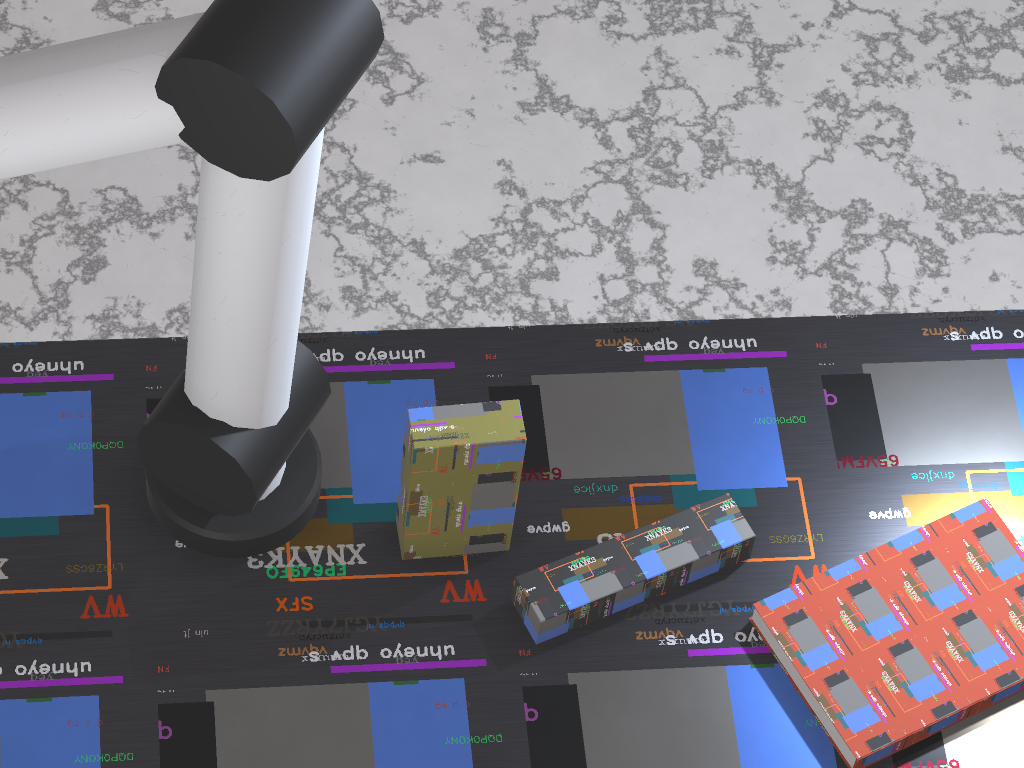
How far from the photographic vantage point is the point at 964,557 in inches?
98.85

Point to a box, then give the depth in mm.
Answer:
(460,478), 2400 mm

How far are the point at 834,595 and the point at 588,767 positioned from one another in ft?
0.83

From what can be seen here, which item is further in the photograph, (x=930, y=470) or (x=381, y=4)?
(x=381, y=4)

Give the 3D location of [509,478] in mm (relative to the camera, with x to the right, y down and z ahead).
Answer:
(-2, 75, 2411)

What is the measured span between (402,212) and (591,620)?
116.9cm

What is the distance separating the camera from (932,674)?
96.29 inches

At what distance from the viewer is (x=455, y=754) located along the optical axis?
7.863 ft

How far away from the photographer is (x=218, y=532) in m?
2.45

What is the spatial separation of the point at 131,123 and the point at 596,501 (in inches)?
25.35

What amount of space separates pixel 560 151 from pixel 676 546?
122.2cm

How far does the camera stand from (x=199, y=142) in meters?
2.06

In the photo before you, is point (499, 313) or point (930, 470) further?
point (499, 313)

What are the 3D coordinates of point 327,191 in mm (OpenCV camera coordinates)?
(-216, -225, 3563)

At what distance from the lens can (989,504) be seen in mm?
2542

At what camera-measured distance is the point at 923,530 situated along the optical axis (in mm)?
2522

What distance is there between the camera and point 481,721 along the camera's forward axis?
241.5 cm
